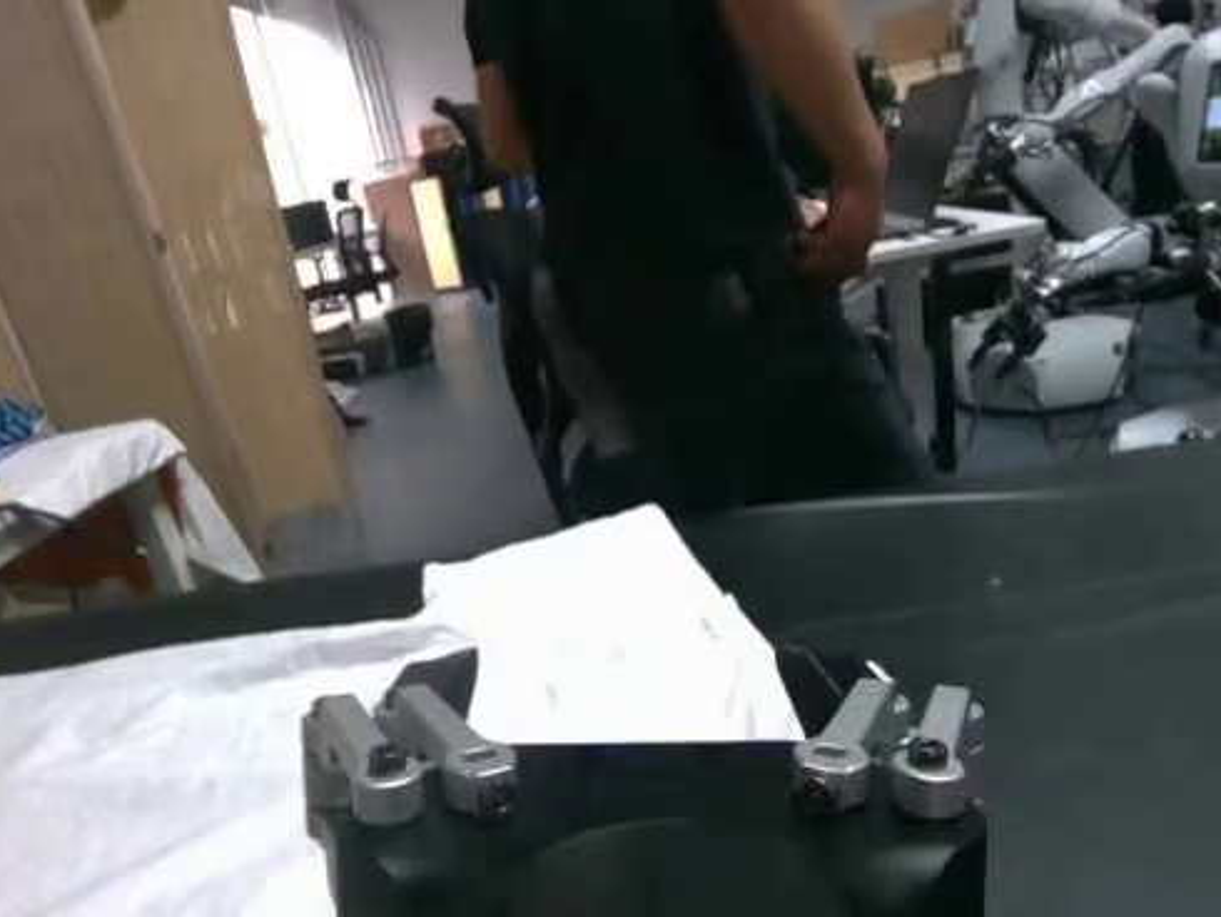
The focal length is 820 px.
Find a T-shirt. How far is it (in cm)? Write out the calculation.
Pixel: (644, 110)
Opposite edges: (531, 146), (759, 92)
Span in the image = √((759 - 531)² + (146 - 92)²) = 234 px
Actual span ≈ 26.9 cm
Distance = focal length × actual span / span in the image = 820 × 26.9 / 234 = 94.3 cm
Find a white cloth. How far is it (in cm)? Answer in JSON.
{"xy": [90, 788], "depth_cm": 39.3}
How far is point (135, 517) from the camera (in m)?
1.216
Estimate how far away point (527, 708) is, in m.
0.389
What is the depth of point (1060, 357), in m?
2.415
